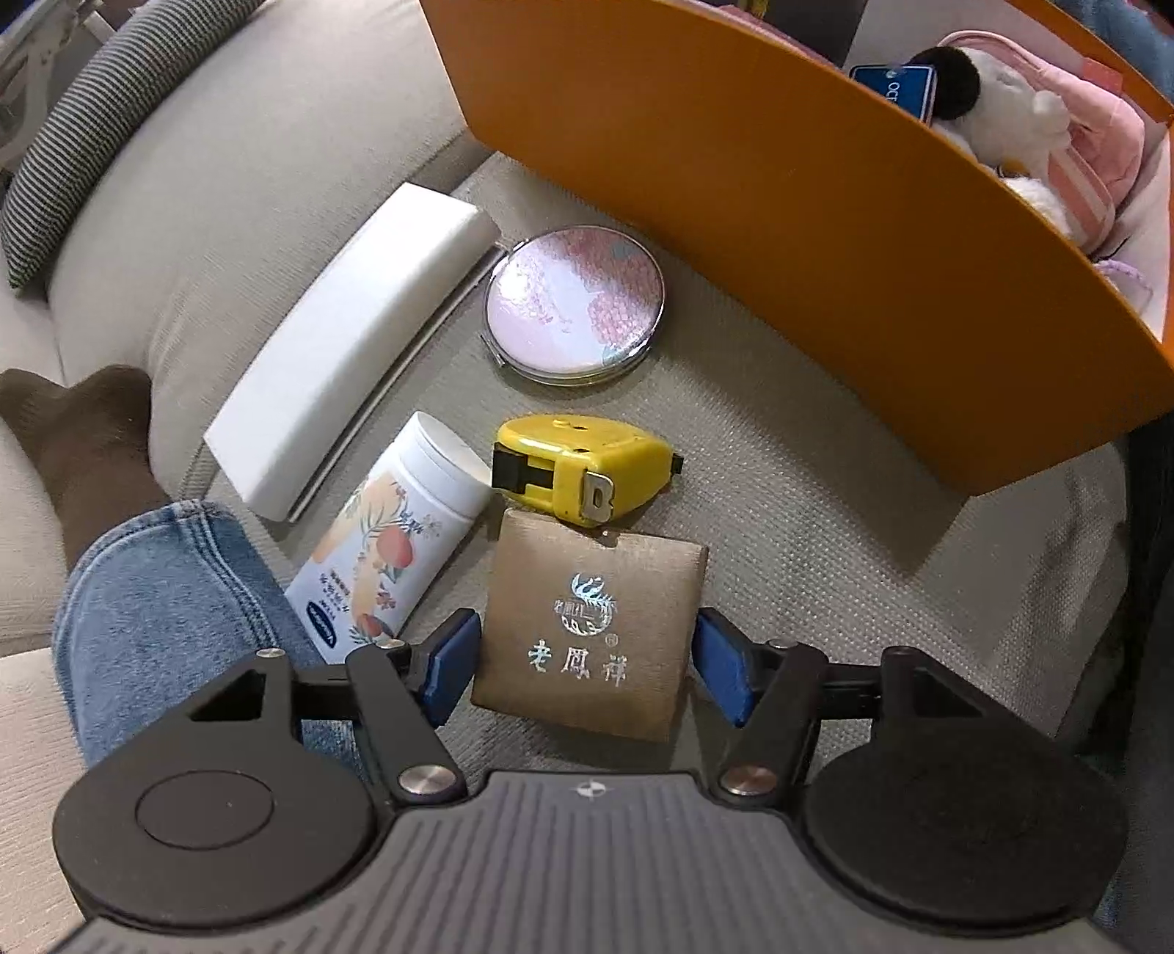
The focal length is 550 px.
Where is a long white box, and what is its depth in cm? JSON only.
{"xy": [353, 346], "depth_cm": 19.3}
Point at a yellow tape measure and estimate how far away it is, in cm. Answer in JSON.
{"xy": [584, 467], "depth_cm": 14.0}
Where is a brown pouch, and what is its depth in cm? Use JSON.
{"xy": [591, 624], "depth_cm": 14.0}
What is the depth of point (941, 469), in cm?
16.5
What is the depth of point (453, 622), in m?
0.134
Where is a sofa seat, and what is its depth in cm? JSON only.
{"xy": [808, 500], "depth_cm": 17.6}
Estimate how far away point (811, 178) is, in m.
0.119
